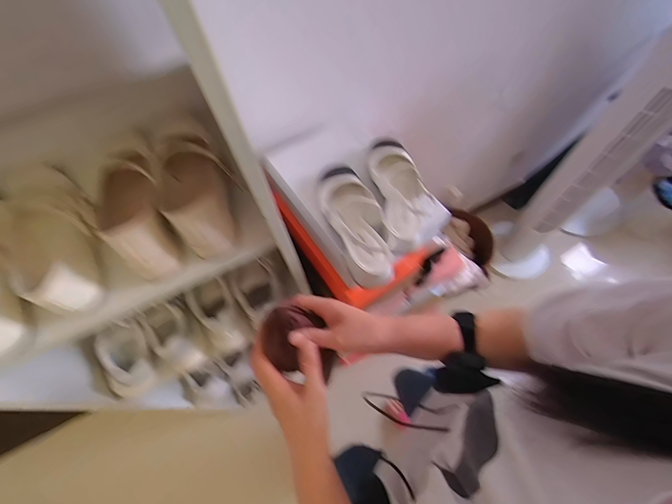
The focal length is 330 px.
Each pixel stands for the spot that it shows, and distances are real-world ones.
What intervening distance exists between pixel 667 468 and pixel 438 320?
22.9 cm

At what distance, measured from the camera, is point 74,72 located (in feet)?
1.452

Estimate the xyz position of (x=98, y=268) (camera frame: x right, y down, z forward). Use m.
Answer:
(-0.288, 0.020, 0.402)

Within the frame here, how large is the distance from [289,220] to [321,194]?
0.474 feet

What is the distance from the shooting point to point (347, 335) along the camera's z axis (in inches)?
14.81

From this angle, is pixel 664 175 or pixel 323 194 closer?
pixel 323 194

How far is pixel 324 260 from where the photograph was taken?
2.125 ft

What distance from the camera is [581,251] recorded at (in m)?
2.002

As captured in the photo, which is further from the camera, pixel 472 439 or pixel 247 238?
pixel 247 238

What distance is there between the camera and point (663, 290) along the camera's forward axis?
0.856 feet

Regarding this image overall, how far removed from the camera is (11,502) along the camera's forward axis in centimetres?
116.8

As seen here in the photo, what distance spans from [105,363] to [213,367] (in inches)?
13.17

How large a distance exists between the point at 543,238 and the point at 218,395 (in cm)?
143.1

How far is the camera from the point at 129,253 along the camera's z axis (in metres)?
0.350

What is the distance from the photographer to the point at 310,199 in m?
0.573

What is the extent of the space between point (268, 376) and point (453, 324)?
22.3 cm

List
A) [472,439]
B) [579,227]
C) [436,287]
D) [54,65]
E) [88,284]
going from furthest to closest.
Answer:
[579,227] → [436,287] → [54,65] → [88,284] → [472,439]

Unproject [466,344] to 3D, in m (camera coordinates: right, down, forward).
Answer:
(0.151, 0.107, 0.383)

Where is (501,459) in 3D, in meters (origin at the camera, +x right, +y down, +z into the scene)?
(0.117, 0.147, 0.234)

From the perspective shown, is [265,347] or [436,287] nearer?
[265,347]

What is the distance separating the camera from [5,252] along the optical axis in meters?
0.390

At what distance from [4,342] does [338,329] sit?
1.200 feet

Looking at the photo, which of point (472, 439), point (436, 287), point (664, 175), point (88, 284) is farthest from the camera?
point (664, 175)
